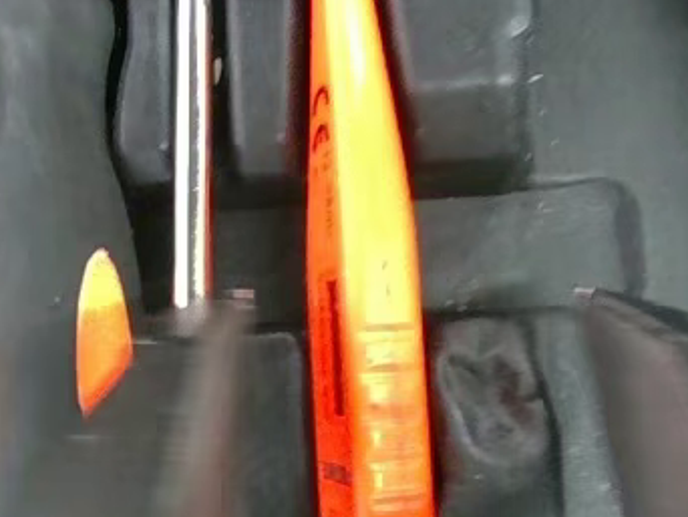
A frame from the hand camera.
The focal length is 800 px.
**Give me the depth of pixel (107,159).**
Roughly 4.1 in.

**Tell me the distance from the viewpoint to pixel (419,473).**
It's 3.6 in away.

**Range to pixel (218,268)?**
4.4 in or so.

